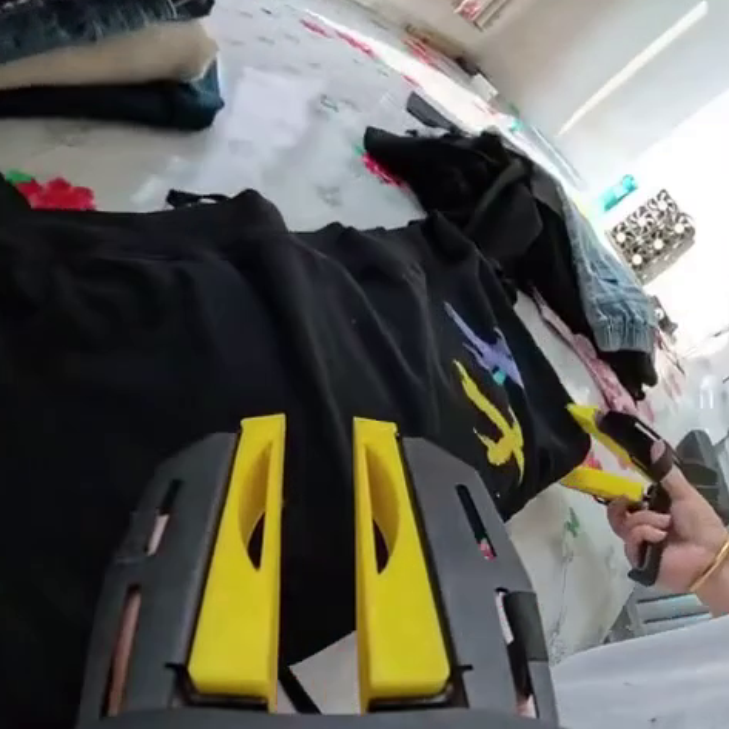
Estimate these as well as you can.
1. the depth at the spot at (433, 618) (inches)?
I'd say 2.6 in.
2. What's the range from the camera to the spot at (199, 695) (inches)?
Maybe 2.0 in.
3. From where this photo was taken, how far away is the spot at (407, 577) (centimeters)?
Around 7.4 cm.
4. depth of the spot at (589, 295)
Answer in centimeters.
It's roughly 79.2 cm from the lens.
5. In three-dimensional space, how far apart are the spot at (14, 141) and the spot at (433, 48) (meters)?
It's about 2.321 m.
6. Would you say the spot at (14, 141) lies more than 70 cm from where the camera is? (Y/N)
N.
